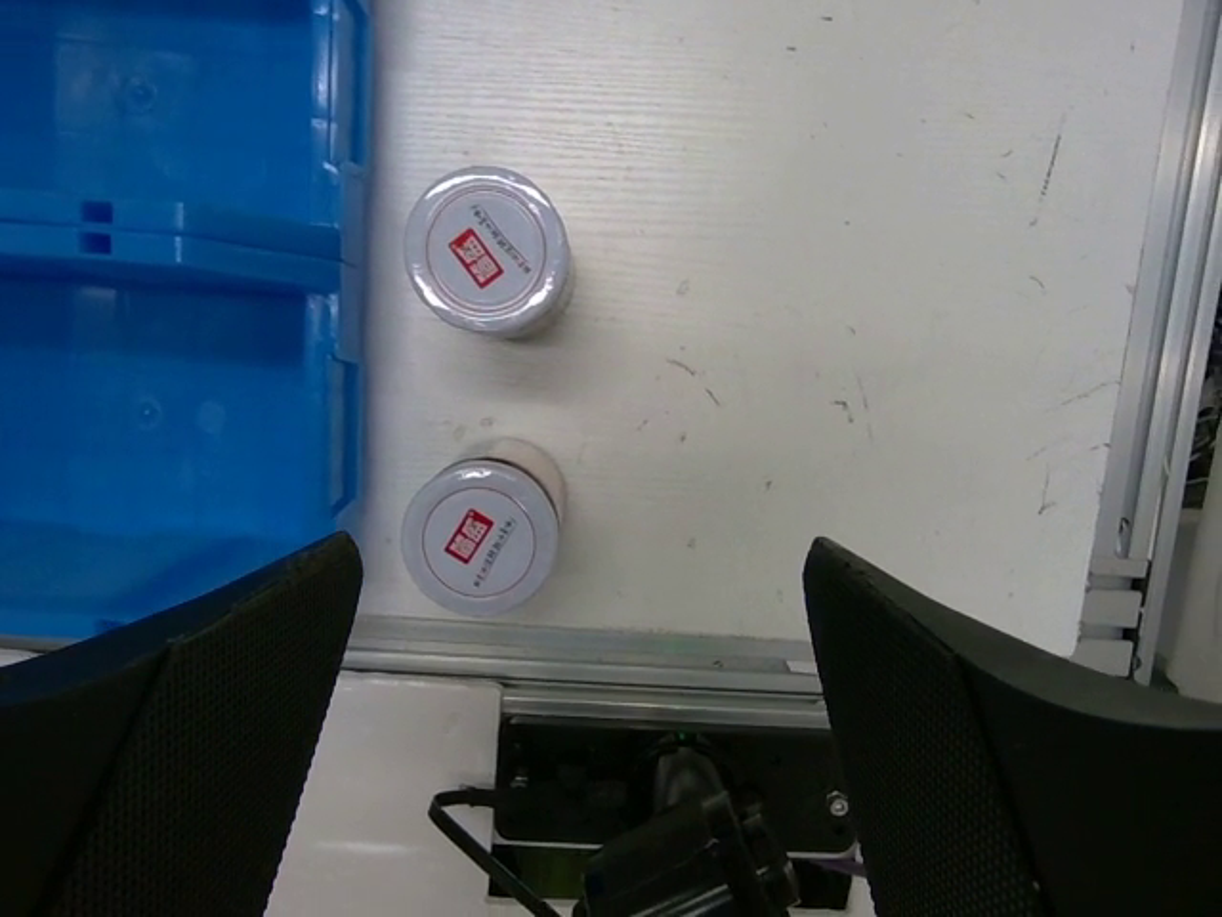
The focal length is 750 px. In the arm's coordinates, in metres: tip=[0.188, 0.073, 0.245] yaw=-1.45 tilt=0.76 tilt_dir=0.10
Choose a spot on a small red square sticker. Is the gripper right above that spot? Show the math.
Small red square sticker: at (474, 258)
Going straight down, the gripper lands at: (592, 443)
Gap right in the picture ~ -0.043 m
Gap up in the picture ~ 0.078 m
Picture right, in the arm's axes = (cos(yaw), sin(yaw)) = (cos(-1.45), sin(-1.45)) = (0.121, -0.993)
Picture up, in the arm's axes = (-sin(yaw), cos(yaw)) = (0.993, 0.121)
Move = gap right * picture right + gap up * picture up = -0.043 * (0.121, -0.993) + 0.078 * (0.993, 0.121) = (0.072, 0.052) m
New position = tip + move = (0.188, 0.073) + (0.072, 0.052) = (0.260, 0.125) m
Distance to move = sqrt(0.072**2 + 0.052**2) = 0.089 m
Lined up (within 0.02 m)? 0.089 >= 0.02, so no
